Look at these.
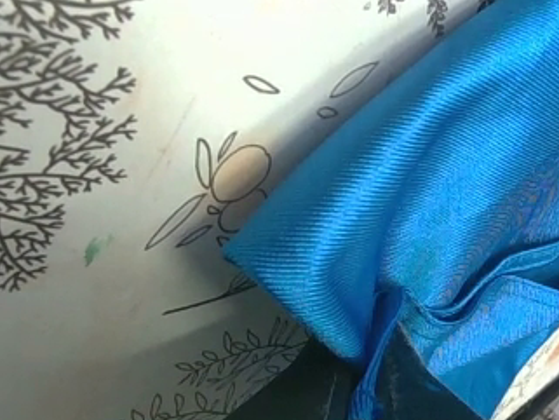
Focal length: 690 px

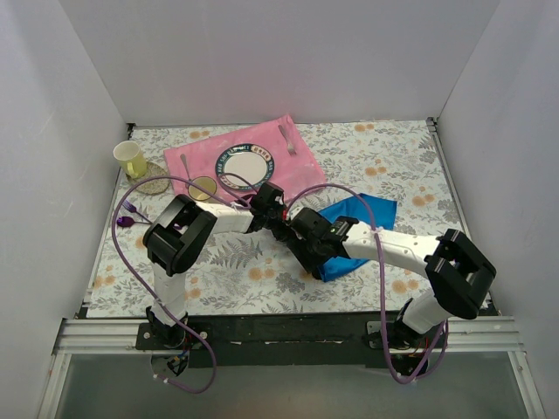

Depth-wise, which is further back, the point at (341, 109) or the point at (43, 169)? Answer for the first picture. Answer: Farther: the point at (341, 109)
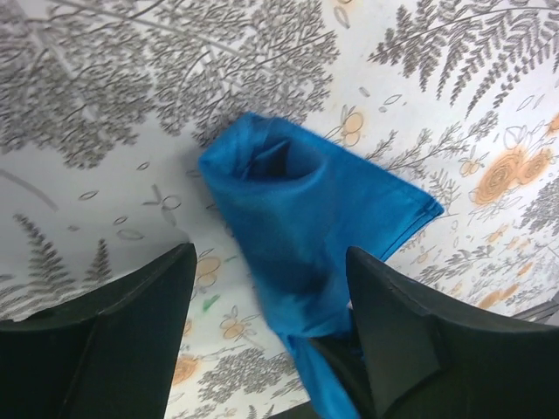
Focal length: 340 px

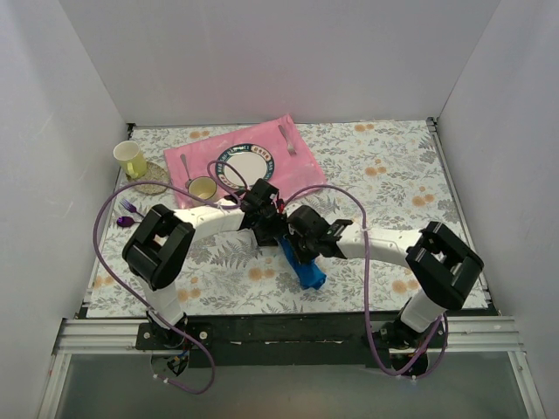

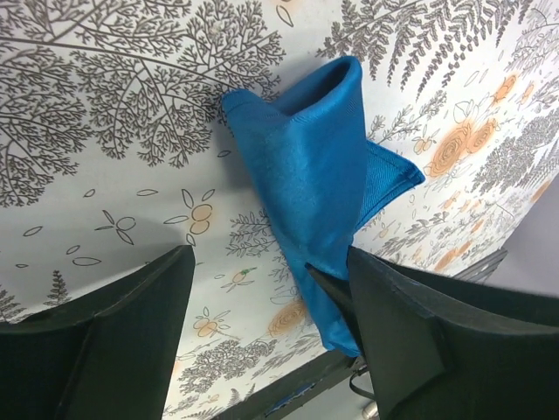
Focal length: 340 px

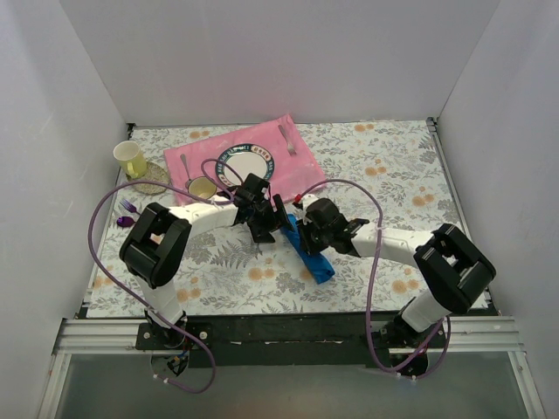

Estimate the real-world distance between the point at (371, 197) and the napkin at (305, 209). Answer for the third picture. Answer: Around 6.6 centimetres, point to point.
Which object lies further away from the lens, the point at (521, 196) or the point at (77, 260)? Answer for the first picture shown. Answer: Looks like the point at (521, 196).
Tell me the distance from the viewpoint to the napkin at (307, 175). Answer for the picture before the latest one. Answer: The napkin at (307, 175) sits about 13.0 centimetres away.
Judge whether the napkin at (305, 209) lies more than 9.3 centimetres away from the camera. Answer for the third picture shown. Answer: Yes
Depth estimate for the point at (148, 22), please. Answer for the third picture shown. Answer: Roughly 9.8 centimetres from the viewpoint.
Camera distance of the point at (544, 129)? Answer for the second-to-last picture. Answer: Looks like 34.4 centimetres.
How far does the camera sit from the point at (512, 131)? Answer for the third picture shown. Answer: It's 21.5 centimetres away.
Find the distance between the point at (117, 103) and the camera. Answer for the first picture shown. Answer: Somewhere near 7.8 centimetres.
